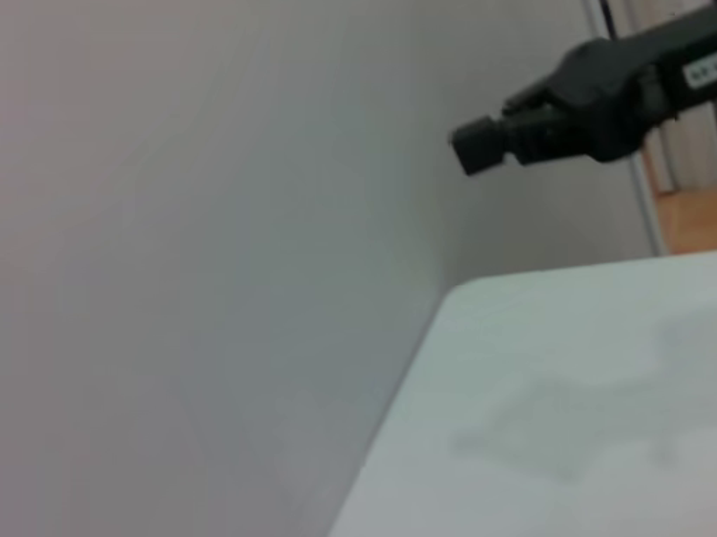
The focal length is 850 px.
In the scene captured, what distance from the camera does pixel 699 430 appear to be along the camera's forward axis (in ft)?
1.551

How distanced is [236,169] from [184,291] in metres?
0.085

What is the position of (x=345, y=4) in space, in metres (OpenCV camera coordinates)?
(-0.009, -0.186, 0.606)

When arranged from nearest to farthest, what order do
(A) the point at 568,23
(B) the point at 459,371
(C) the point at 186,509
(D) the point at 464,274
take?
(C) the point at 186,509, (B) the point at 459,371, (D) the point at 464,274, (A) the point at 568,23

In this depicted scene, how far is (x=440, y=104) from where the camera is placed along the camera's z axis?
0.725 meters

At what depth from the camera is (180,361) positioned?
43.3 cm

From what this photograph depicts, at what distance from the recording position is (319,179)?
0.557m

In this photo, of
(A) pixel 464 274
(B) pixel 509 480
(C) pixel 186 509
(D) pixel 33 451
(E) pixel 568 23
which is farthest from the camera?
(E) pixel 568 23

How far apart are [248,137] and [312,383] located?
0.155 meters

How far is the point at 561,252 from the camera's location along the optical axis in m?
0.954

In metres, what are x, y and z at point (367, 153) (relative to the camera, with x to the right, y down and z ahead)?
(0.007, -0.082, 0.613)

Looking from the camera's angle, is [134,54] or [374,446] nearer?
[134,54]

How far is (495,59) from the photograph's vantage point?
2.741 feet

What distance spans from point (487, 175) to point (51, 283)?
506 mm

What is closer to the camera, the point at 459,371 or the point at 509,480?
the point at 509,480

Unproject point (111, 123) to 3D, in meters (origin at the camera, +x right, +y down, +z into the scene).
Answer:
(-0.118, -0.070, 0.410)

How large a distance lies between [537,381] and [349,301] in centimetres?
13.4

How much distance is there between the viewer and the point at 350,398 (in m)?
0.560

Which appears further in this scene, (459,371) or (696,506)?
(459,371)

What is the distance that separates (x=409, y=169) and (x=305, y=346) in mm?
202

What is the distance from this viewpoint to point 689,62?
398 mm

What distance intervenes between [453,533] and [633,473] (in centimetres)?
10.3

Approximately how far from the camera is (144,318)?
1.360ft
